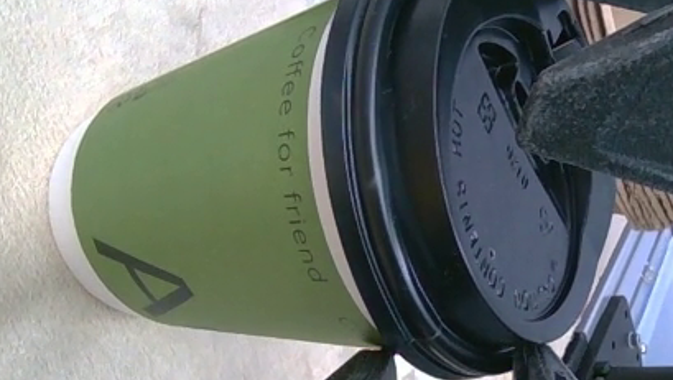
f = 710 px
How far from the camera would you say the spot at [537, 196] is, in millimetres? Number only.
140
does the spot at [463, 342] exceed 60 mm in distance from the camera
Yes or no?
yes
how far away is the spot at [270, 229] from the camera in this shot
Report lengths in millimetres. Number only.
128
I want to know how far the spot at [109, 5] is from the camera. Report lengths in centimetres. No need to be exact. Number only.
21
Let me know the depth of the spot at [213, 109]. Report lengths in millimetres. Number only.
142
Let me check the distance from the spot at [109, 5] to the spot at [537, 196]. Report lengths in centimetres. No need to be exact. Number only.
14
